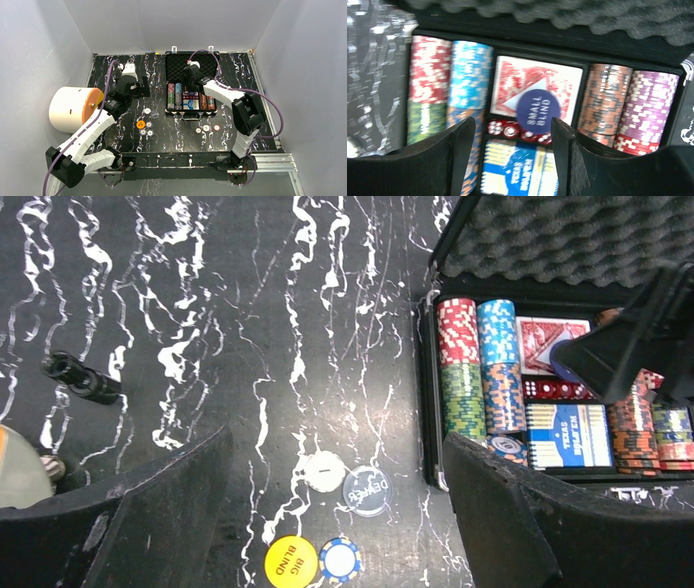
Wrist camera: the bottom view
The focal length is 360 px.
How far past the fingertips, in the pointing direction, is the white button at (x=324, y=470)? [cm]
8.4 centimeters.
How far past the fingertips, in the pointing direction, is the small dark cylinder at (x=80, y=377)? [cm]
11.6 centimeters.
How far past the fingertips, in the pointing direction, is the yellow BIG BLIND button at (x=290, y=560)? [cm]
1.0 centimeters.
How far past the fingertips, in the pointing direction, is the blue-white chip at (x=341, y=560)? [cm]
1.3 centimeters.
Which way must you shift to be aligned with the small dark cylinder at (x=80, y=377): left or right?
Left.
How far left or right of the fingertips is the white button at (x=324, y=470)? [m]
0.013 meters left.
